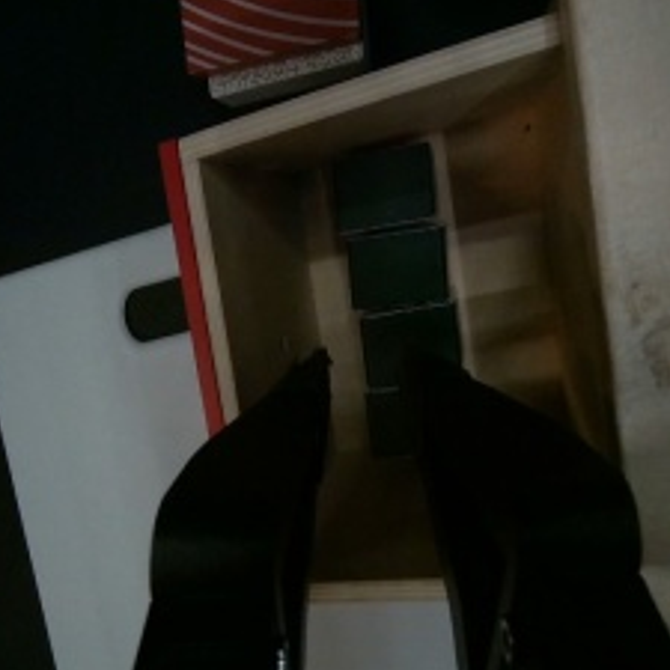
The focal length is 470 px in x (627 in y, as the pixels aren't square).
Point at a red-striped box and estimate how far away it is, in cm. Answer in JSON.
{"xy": [269, 7], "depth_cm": 19.0}
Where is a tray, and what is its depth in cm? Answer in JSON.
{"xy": [525, 260], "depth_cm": 20.4}
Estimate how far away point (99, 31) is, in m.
0.24
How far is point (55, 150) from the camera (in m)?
0.25
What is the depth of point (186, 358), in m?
0.25
